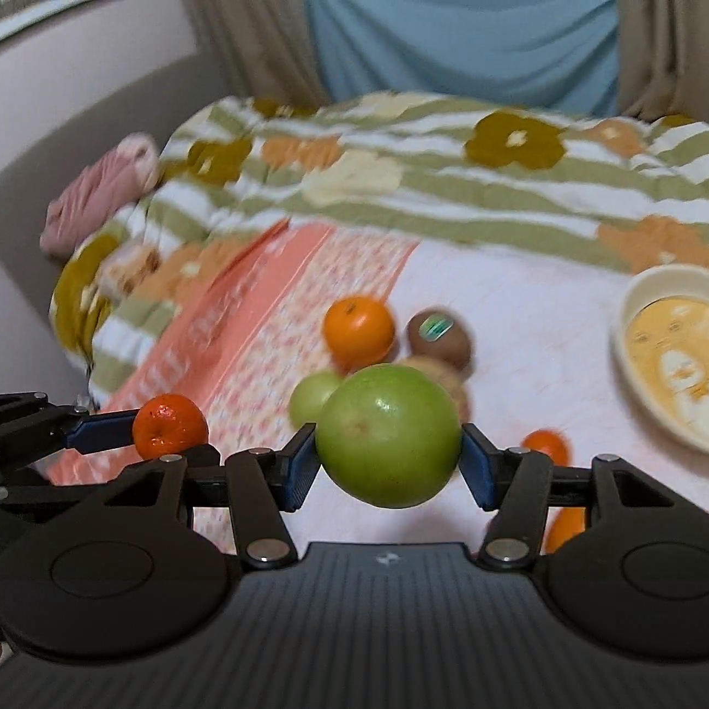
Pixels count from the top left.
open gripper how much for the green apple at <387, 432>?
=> Somewhere near 4.5 cm.
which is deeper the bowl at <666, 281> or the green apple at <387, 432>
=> The bowl is farther.
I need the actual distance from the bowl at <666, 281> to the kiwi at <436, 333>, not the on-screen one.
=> About 23.5 cm apart.
